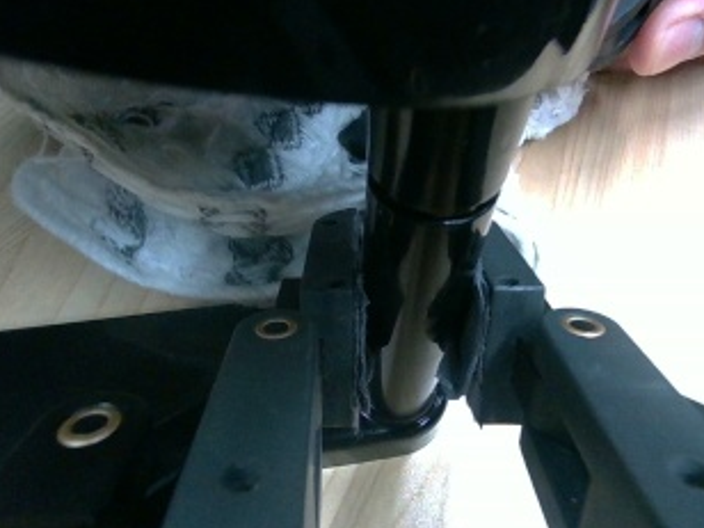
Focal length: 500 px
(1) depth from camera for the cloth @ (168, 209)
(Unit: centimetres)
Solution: 12.3 centimetres.
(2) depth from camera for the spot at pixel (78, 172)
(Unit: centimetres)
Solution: 14.6 centimetres.
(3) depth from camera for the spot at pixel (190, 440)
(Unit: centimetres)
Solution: 6.5 centimetres.
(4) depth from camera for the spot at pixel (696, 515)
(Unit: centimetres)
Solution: 4.5 centimetres.
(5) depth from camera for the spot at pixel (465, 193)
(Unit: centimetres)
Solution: 6.6 centimetres.
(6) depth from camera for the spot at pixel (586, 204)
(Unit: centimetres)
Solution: 16.3 centimetres.
